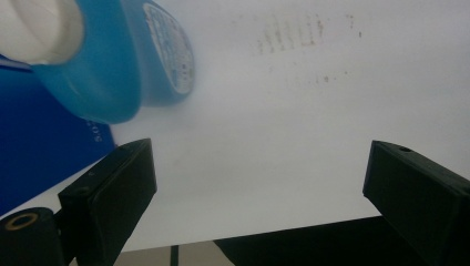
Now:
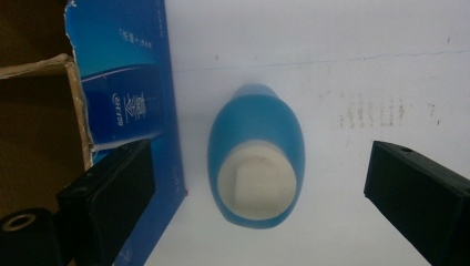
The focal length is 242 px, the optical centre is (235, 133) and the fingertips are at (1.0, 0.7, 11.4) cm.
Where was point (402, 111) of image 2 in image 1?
[321, 27]
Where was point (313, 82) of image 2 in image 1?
[223, 8]
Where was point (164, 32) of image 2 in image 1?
out of view
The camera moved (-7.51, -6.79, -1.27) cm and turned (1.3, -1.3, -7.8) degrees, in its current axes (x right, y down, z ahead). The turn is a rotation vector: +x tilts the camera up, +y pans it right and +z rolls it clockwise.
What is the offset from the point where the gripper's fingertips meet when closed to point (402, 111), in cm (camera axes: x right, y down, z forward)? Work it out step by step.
In image 1: (321, 27)
Lens distortion: small
With the camera's turn undone = (321, 27) rotated by (-1.3, 1.3, 7.8) degrees = (340, 46)
Shift in y = 46 - 111 = -65 px
Pixels from centre = 46 - 133 = -87 px
Depth = (focal length * move down - pixels from centre * move ahead) / shift = (242 * (-6.79) - (-87) * (-1.27)) / (-65) = (-1643.18 - 110.49) / (-65) = -1753.67 / (-65) = 27.0 cm
Right of the camera ≈ 19.0 cm
Down from the camera ≈ -2.5 cm
Offset = (right, down, depth) - fingertips = (19.0, -2.5, 27.0) - (1.0, 0.7, 11.4) = (18.0, -3.2, 15.6) cm
Between the fingers? no
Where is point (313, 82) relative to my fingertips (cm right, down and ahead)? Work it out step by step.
In image 1: (223, 8)
Lens distortion: small
With the camera's turn undone = (223, 8) rotated by (-1.3, 1.3, 7.8) degrees = (245, 15)
Shift in x = 245 - 313 = -68 px
Pixels from centre = 245 - 235 = 10 px
Depth = (focal length * move right - pixels from centre * move ahead) / shift = (242 * (-7.51) - 10 * (-1.27)) / (-68) = (-1817.42 - (-12.7)) / (-68) = -1804.72 / (-68) = 26.5 cm
Right of the camera = (x - centre x) * depth / focal length = (313 - 235) * 26.5 / 242 = 8.5 cm
Down from the camera = (y - centre y) * depth / focal length = (82 - 133) * 26.5 / 242 = -5.6 cm
Offset = (right, down, depth) - fingertips = (8.5, -5.6, 26.5) - (1.0, 0.7, 11.4) = (7.5, -6.3, 15.1) cm
Between the fingers? no
